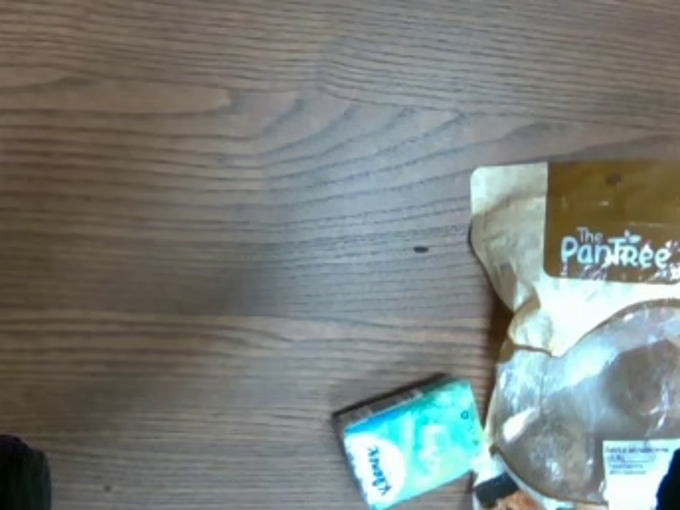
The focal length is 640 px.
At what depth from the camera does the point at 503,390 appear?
370mm

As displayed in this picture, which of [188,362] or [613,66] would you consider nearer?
[188,362]

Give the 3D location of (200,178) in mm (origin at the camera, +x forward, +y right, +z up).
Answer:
(349, -75, 41)

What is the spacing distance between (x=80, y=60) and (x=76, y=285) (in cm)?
11.8

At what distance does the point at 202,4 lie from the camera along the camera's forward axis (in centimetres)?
34.3

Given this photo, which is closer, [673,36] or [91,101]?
[91,101]

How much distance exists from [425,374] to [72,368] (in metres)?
0.197

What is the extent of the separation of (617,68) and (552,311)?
160 mm

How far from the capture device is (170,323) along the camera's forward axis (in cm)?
35.2

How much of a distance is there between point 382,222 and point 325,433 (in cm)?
12.6

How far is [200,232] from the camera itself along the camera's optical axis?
0.351 metres

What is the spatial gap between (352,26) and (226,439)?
24.2cm

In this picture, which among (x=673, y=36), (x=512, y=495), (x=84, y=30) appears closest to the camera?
(x=84, y=30)

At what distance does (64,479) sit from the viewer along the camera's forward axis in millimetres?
348

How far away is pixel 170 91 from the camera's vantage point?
0.344 m

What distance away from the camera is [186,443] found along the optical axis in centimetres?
35.8

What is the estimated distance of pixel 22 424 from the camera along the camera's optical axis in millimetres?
343

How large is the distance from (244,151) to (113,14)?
0.098 m

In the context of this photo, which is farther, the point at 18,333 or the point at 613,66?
the point at 613,66

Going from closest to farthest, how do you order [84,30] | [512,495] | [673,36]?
1. [84,30]
2. [512,495]
3. [673,36]

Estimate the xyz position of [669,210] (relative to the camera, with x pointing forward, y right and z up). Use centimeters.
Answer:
(32.9, 17.0, 2.3)

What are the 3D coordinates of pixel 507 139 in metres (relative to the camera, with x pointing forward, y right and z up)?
(0.375, 0.098, 0.068)

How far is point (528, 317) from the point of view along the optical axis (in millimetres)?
345
